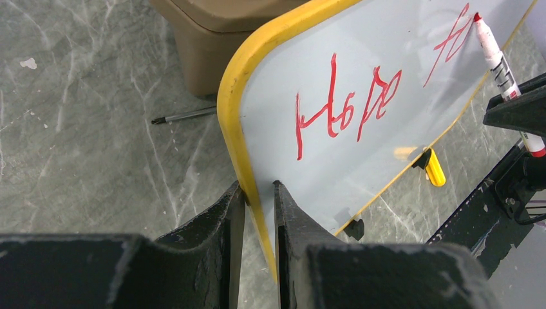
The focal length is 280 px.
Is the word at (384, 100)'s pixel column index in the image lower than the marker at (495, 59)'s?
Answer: yes
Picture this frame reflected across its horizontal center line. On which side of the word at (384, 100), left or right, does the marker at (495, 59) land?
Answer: right
